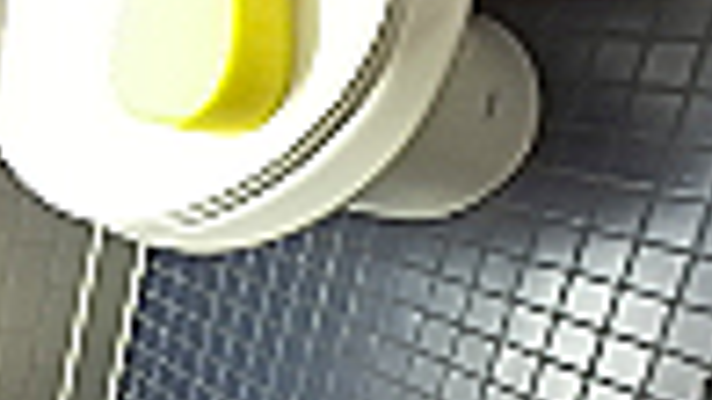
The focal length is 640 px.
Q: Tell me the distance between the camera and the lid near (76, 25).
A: 57.5 cm.
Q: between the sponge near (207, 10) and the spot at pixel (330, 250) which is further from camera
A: The spot at pixel (330, 250).
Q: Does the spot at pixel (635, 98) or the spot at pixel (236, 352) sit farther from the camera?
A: The spot at pixel (236, 352).
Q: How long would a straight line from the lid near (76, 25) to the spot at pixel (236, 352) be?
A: 59.5 cm.
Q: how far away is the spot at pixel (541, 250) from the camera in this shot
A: 77.7 cm.
